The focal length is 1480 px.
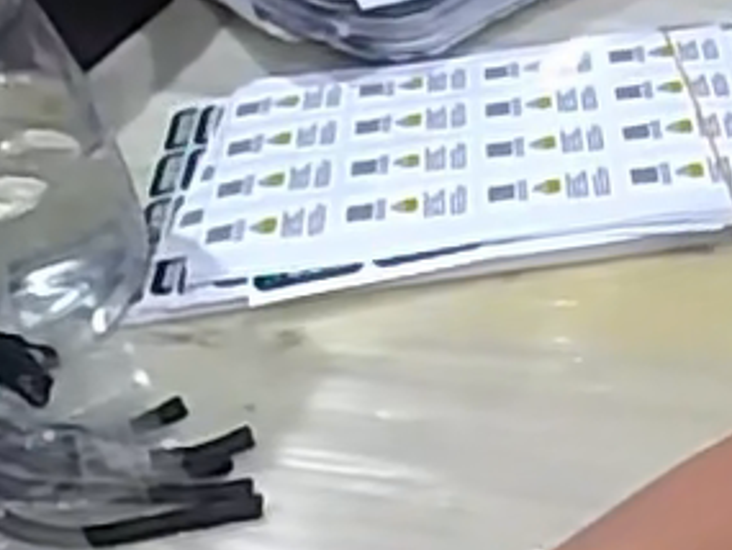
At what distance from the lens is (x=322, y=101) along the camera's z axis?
24.45 inches

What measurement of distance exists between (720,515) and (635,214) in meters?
0.21

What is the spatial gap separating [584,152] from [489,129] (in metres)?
0.04

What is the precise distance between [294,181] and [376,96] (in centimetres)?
6.1

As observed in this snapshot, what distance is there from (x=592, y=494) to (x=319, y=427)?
0.09 meters

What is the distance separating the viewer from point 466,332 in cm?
50.5

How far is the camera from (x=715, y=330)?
480mm

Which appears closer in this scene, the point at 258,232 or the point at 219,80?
the point at 258,232

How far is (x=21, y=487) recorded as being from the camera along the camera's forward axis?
460 mm

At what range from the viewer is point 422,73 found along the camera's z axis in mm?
624

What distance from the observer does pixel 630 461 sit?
44.3 centimetres

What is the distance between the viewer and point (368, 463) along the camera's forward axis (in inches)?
18.30

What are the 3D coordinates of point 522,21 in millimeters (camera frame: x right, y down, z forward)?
(70, -113, 653)

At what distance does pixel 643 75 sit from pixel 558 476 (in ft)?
0.69

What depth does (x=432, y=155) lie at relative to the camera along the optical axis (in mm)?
573

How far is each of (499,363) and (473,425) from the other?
0.03m

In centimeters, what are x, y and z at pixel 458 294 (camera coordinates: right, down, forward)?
(3.2, 0.7, 51.8)

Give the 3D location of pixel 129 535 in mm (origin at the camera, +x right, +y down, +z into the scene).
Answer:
(-68, 76, 457)

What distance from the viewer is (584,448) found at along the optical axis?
1.480 ft
